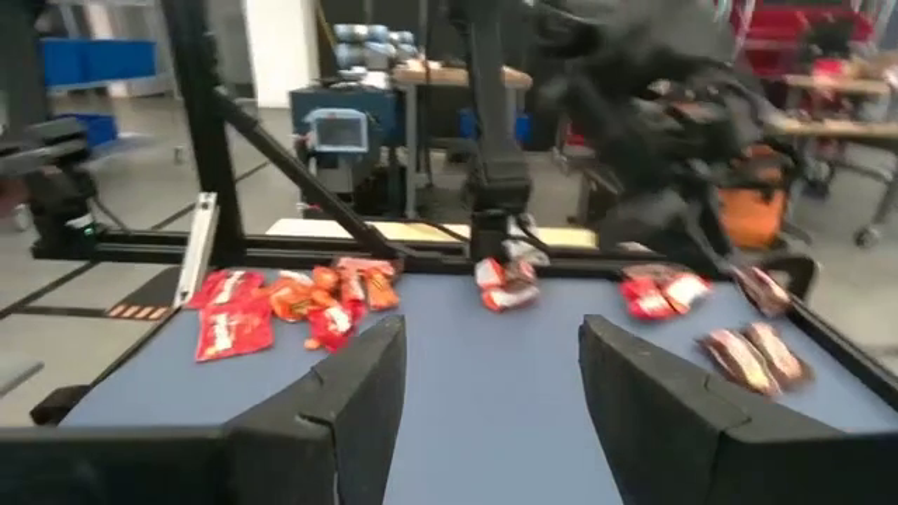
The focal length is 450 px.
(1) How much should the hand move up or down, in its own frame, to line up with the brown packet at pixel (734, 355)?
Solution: Down: 7.5in.
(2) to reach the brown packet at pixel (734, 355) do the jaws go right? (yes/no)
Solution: Yes.
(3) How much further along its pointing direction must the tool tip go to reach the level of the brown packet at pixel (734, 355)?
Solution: Around 11.0in.
